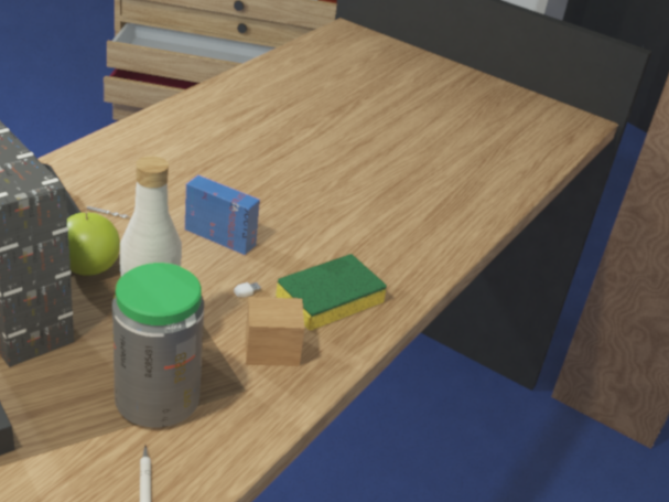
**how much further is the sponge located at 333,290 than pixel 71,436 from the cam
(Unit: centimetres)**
18.7 cm.

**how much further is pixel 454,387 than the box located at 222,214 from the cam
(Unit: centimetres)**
78.8 cm.

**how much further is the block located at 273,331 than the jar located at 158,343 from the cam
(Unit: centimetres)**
13.4 cm.

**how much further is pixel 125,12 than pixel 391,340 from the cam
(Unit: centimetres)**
145.3 cm.

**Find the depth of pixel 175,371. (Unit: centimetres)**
87.4 cm.

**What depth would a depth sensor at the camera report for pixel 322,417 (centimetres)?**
96.1 cm.

